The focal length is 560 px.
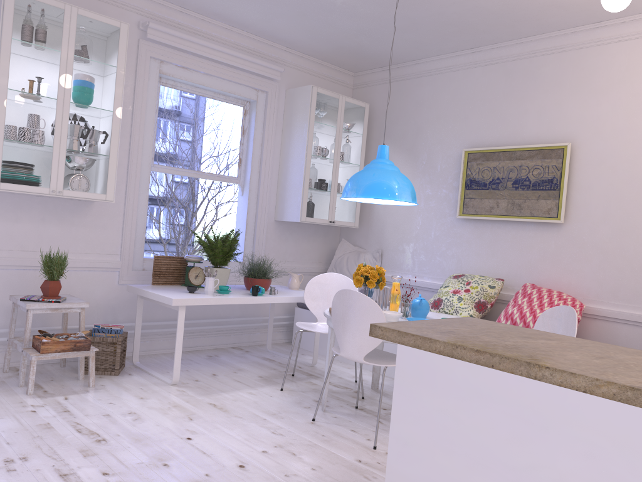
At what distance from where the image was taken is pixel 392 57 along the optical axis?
547cm

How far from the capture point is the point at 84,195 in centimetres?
392

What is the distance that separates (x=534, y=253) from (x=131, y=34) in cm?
372

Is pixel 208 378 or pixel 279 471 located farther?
pixel 208 378

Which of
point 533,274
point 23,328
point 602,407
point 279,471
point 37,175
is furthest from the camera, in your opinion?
point 533,274

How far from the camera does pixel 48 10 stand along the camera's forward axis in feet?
12.1

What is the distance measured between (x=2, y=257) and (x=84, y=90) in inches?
51.8

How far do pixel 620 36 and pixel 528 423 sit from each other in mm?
3710

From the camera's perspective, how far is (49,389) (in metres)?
3.56

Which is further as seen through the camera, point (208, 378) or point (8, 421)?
point (208, 378)

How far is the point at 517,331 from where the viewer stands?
2115 mm

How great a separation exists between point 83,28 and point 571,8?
136 inches

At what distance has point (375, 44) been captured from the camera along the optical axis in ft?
16.9

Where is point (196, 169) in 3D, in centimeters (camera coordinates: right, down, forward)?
(-115, -65, 512)

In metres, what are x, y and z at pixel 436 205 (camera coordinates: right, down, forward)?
(1.10, -0.34, 5.31)

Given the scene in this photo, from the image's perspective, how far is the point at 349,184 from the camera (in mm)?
3897

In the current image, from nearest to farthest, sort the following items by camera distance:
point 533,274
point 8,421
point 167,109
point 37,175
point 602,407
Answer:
point 602,407 < point 8,421 < point 37,175 < point 533,274 < point 167,109

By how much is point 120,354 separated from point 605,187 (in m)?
3.80

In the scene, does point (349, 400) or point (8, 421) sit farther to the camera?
point (349, 400)

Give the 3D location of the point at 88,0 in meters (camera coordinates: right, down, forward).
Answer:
(-1.77, -1.82, 4.22)

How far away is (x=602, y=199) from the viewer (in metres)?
4.20

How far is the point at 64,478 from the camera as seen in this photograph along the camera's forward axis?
239 centimetres

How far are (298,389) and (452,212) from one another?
2234 millimetres
